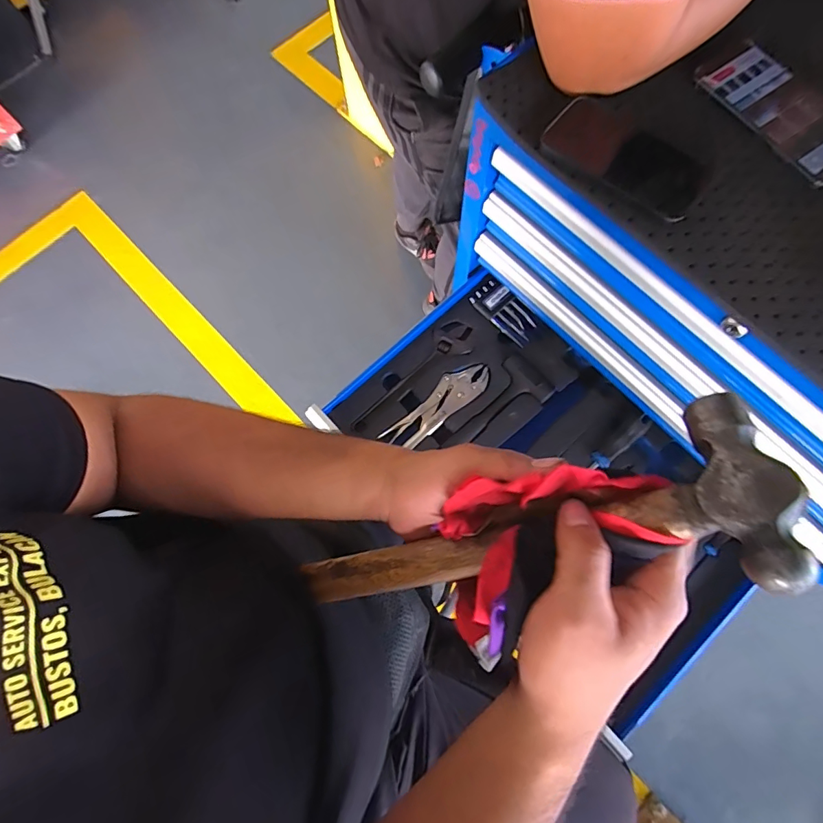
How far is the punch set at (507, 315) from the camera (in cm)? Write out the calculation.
Opposite edges: (476, 285), (531, 335)
Physical size across the view ≈ 12.1 cm
Size in the image = √((531 - 476)² + (335 - 285)²) = 74 px
Focal length ≈ 460 px
Depth = focal length · physical size / size in the image = 460 · 12.1 / 74 = 75.2 cm
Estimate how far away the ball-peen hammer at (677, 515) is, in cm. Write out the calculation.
Opposite edges: (302, 567), (815, 558)
Physical size across the view ≈ 31.7 cm
Size in the image = √((815 - 302)² + (567 - 558)²) = 513 px
Depth = focal length · physical size / size in the image = 460 · 31.7 / 513 = 28.4 cm
